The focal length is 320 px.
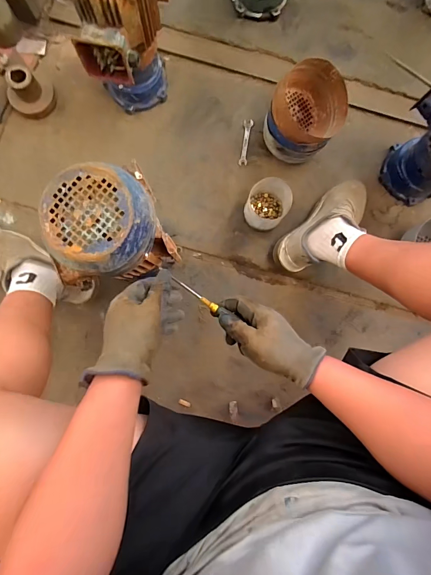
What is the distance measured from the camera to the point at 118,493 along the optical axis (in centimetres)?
35.2

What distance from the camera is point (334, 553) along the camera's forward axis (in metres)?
0.271

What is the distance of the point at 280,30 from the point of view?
961mm

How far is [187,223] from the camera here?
0.899 meters

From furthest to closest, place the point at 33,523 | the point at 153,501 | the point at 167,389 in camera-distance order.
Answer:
the point at 167,389, the point at 153,501, the point at 33,523

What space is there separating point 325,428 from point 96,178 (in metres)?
0.483

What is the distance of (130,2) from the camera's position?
2.068 ft

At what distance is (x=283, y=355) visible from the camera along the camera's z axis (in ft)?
1.467

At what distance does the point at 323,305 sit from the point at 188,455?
23.02 inches

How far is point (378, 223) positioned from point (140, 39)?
0.772m

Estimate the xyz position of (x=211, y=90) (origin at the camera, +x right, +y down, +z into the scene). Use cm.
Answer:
(-1.1, -57.4, 94.1)

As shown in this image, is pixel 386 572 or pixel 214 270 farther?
pixel 214 270

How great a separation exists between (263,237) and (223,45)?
0.589 m

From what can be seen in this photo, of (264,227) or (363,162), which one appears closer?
(264,227)

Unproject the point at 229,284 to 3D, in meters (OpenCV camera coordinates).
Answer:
(0.037, -0.009, 0.882)

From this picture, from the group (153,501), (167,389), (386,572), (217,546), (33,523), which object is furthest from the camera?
(167,389)

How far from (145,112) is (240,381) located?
0.804 metres

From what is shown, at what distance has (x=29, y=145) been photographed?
2.914 feet

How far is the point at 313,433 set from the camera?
448 mm

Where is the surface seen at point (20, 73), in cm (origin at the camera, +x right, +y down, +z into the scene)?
(-49.8, -54.7, 82.4)

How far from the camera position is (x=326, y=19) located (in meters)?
1.002

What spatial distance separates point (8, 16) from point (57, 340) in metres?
0.887

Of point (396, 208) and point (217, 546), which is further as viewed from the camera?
point (396, 208)
